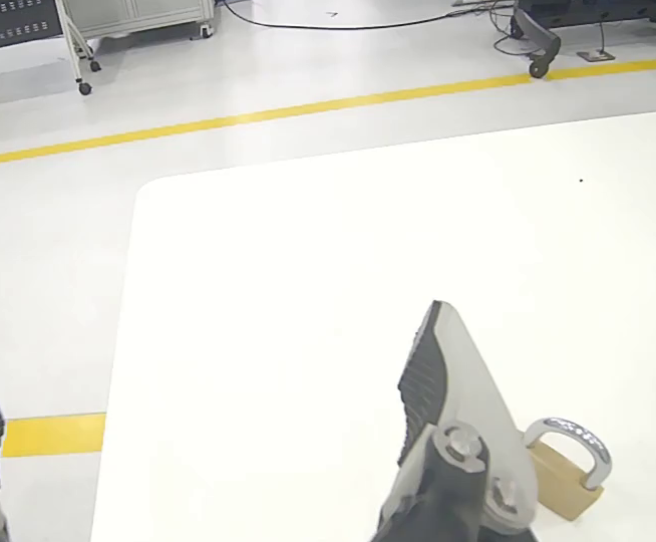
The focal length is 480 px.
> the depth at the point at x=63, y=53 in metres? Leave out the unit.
2.78
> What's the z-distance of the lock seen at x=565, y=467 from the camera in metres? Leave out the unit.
0.27
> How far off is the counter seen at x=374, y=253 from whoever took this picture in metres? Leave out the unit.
0.42
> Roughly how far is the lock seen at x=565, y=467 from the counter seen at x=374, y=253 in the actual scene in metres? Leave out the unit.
0.20
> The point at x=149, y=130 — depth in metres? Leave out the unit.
2.01
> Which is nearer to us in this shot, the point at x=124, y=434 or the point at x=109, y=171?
point at x=124, y=434
